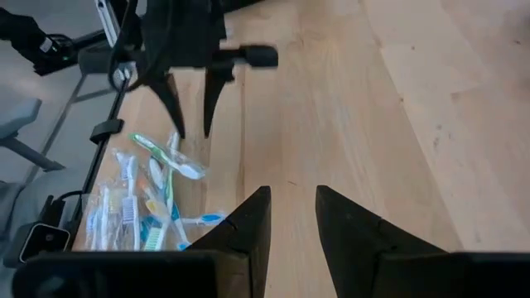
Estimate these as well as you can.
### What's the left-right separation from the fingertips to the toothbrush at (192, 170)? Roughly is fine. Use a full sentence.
Lining my fingers up with the toothbrush at (192, 170) takes a sideways move of 103mm to the left.

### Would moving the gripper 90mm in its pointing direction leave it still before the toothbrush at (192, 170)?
Yes

